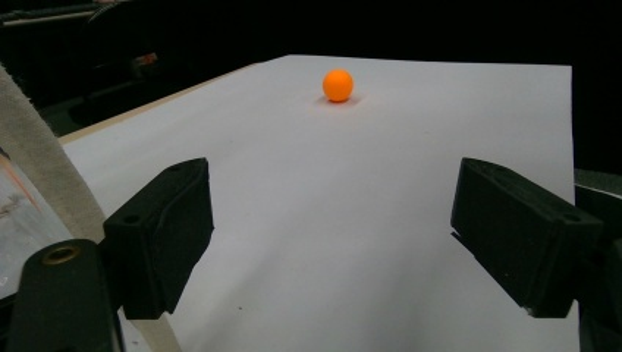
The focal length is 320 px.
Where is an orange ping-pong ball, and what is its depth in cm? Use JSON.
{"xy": [338, 84], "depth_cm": 40.1}
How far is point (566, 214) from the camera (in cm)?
6.8
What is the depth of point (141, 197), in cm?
7.8
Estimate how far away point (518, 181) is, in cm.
8.3
